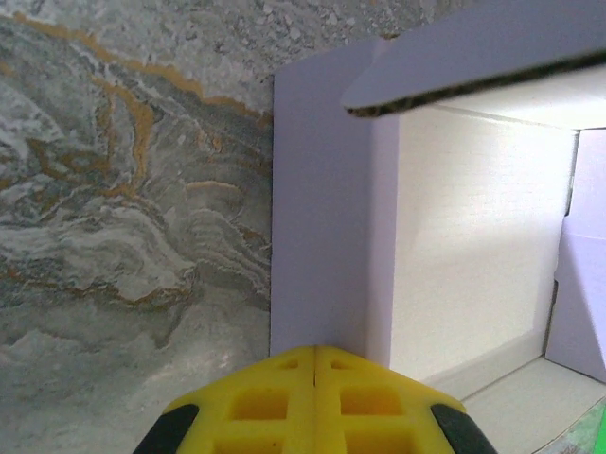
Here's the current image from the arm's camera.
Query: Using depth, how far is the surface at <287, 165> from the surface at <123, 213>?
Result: Roughly 4.2 centimeters.
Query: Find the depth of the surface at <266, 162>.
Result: It's about 10.5 centimeters away.
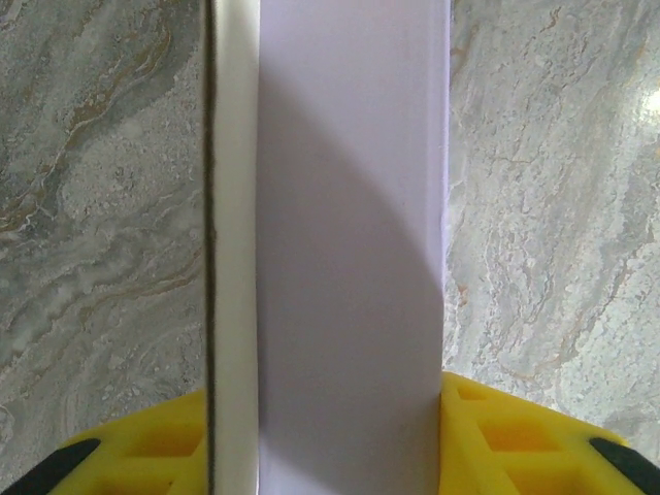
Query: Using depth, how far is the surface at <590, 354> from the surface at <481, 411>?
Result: Roughly 17.5 centimeters.
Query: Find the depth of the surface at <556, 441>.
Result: It's about 6.3 centimeters away.
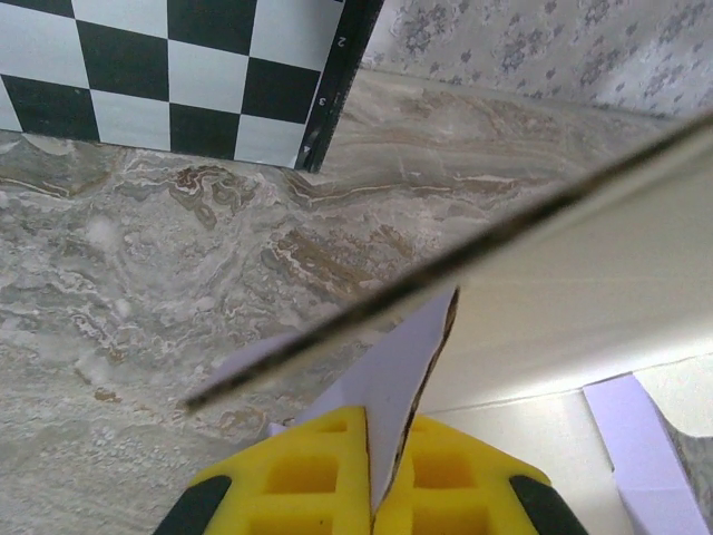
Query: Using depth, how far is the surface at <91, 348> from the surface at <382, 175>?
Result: Roughly 22.2 centimeters.
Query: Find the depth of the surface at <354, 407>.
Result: It's about 8.8 centimeters away.
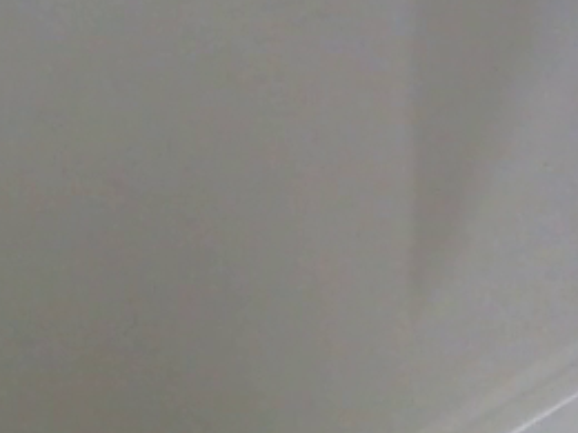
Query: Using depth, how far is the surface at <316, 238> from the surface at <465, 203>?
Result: Roughly 2.3 centimeters.
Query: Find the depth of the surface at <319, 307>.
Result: It's about 11.5 centimeters away.
